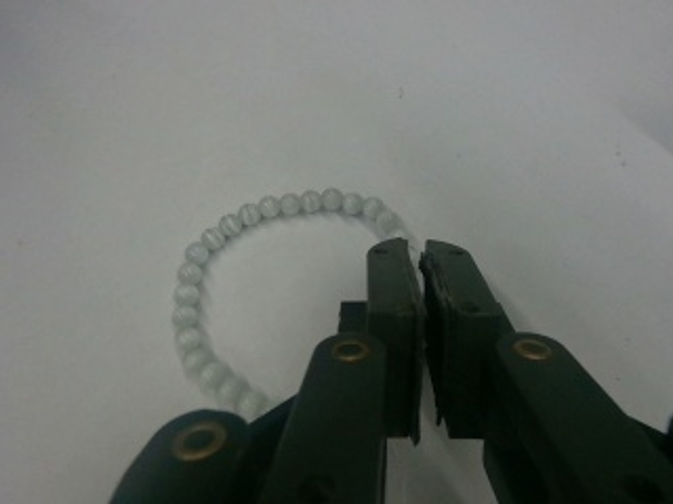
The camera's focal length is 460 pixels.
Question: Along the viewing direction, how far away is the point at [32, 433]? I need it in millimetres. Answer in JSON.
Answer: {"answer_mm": 115}

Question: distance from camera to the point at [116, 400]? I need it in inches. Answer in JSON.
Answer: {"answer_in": 4.5}

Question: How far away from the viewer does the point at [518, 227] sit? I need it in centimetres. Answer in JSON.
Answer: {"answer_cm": 11.7}

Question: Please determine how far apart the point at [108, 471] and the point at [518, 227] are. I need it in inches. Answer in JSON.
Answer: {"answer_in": 4.5}

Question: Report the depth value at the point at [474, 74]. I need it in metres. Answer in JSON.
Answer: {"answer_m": 0.140}

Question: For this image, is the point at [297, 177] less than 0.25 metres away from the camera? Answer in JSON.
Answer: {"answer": true}

